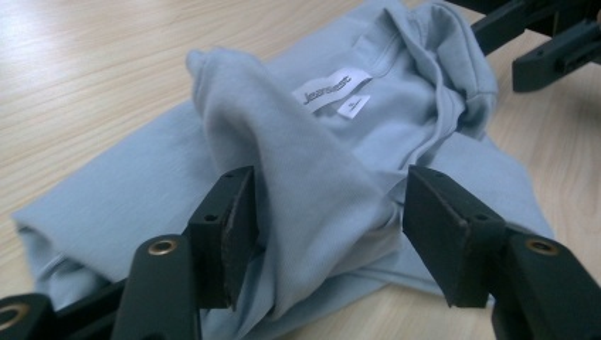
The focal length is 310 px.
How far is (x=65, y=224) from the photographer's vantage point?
3.92 inches

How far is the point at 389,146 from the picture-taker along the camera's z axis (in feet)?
0.50

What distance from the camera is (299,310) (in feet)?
0.39

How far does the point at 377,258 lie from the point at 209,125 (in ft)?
0.25

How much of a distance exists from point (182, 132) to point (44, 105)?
11.1 cm

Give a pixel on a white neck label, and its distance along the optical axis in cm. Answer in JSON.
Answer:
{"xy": [333, 88], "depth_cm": 16.3}

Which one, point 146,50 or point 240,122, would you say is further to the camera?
point 146,50

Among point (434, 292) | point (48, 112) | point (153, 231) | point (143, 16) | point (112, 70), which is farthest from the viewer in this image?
point (143, 16)

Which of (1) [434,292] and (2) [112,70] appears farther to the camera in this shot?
(2) [112,70]

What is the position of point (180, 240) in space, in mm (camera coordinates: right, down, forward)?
(-27, 16, 68)

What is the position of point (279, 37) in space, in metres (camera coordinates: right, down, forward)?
(-0.018, -0.117, 0.270)

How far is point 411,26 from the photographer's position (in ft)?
0.63

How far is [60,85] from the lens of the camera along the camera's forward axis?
0.19 metres

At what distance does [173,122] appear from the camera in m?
0.14

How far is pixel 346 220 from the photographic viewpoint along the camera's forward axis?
0.302 feet

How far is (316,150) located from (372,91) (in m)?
0.09

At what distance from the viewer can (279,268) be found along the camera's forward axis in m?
0.09

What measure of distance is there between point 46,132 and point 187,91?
80 millimetres
